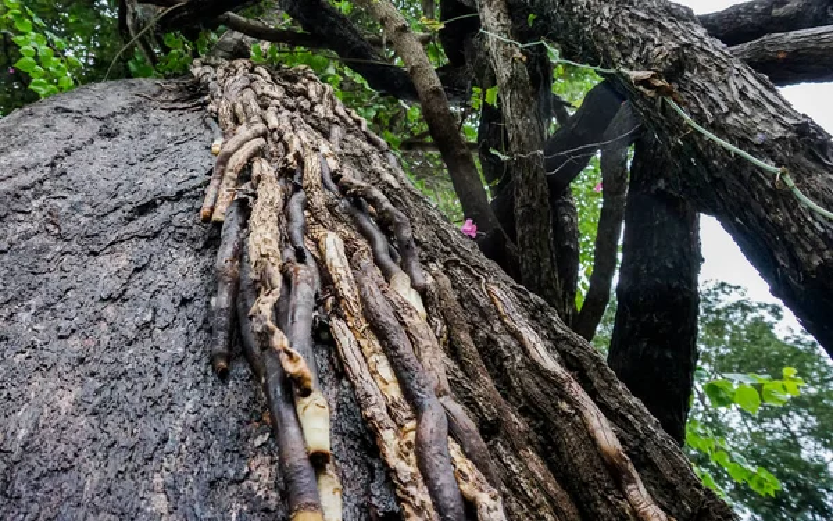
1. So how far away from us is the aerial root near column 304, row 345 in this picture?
Approximately 82.5 cm.
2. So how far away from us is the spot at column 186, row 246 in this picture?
Approximately 115.9 cm.
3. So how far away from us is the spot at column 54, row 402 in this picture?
Approximately 83.7 cm.
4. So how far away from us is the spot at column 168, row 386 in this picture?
Approximately 86.8 cm.
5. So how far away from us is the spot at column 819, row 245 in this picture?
Approximately 118.0 cm.
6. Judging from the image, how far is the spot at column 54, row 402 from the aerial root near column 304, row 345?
Approximately 36.0 cm.
